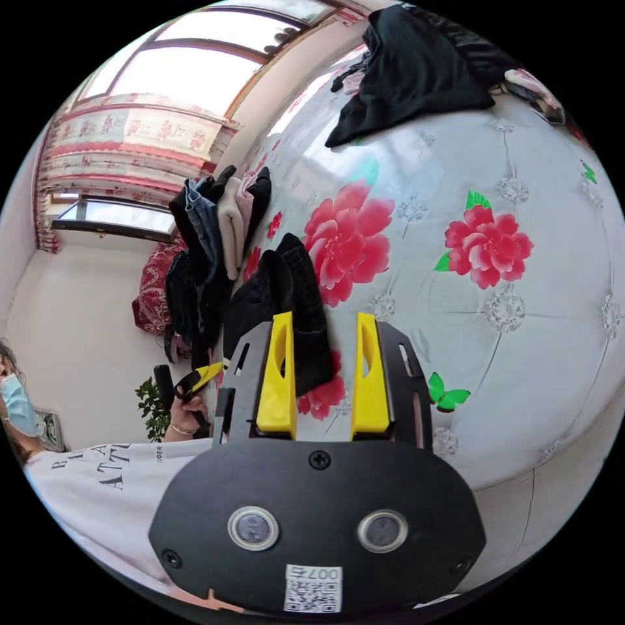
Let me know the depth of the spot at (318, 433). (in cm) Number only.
22.9
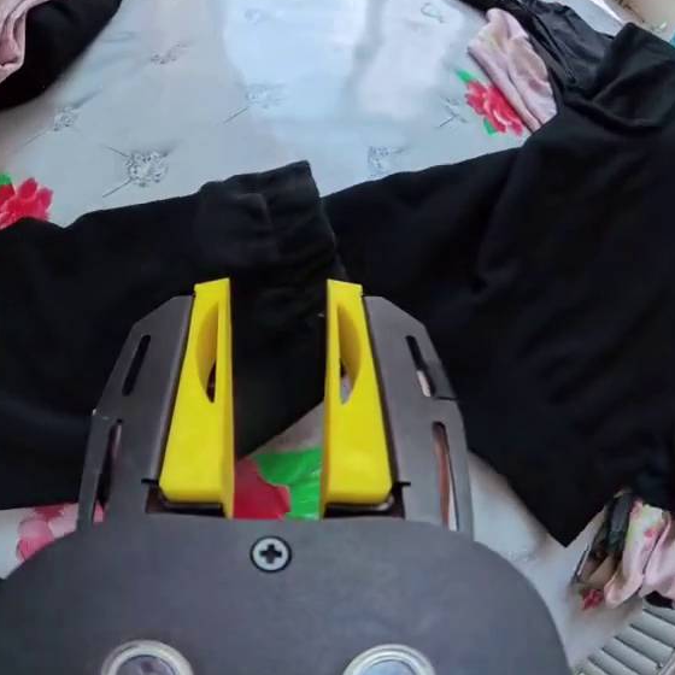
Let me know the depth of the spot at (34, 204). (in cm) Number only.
17.9
